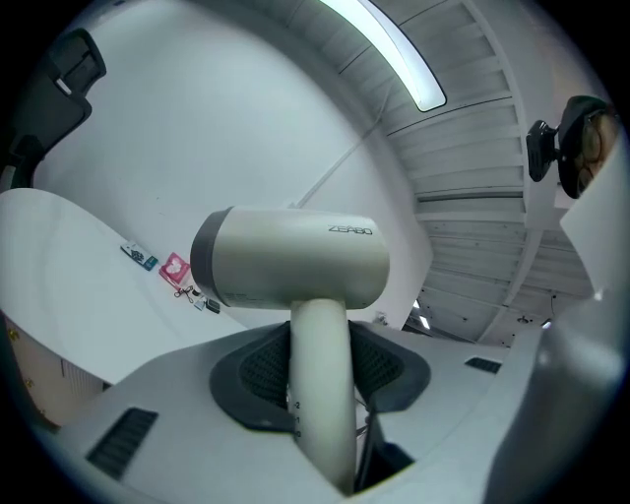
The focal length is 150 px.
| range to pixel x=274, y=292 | 0.085m |
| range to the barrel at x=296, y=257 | 0.082m |
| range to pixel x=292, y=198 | 0.747m |
